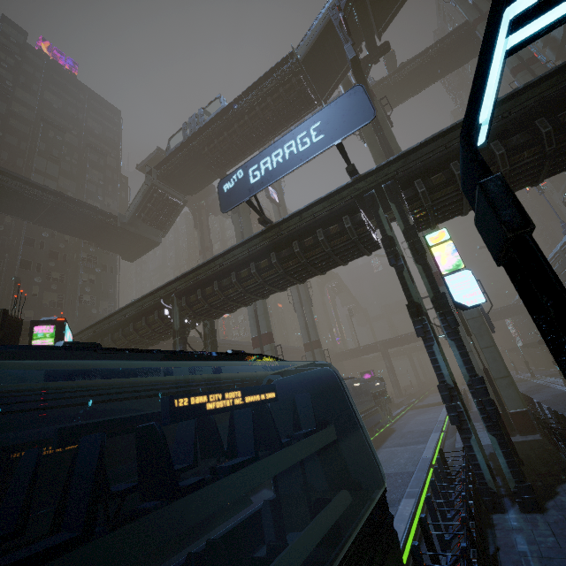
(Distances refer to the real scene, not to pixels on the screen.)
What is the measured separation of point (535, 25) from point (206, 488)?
404 centimetres

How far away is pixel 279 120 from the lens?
26.4 metres

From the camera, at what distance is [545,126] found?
9469mm

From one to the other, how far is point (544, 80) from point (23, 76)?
6099 cm

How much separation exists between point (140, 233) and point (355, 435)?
3490cm

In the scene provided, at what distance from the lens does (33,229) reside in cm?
3350

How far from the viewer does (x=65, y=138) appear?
1706 inches

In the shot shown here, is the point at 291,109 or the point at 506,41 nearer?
the point at 506,41

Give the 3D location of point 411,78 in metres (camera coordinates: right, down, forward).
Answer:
(17.83, -28.37, 39.22)

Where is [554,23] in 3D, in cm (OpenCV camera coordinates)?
(129, -123, 135)

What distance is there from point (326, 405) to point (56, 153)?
167 ft

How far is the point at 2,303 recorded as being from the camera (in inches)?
1161

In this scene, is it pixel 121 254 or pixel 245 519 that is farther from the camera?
pixel 121 254

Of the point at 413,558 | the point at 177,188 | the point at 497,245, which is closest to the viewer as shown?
the point at 497,245

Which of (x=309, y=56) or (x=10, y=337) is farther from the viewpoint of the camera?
(x=309, y=56)

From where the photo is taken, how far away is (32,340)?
37.2 ft

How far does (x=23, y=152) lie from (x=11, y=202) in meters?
16.7

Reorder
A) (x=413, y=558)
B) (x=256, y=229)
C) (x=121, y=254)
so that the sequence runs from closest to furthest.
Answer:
(x=413, y=558) < (x=121, y=254) < (x=256, y=229)

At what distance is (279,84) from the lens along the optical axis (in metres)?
24.6

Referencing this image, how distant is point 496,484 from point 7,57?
216 ft

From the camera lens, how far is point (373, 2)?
23359mm

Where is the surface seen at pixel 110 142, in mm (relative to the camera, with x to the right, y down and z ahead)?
(-30695, -25013, 50500)

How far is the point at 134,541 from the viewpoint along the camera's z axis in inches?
84.4
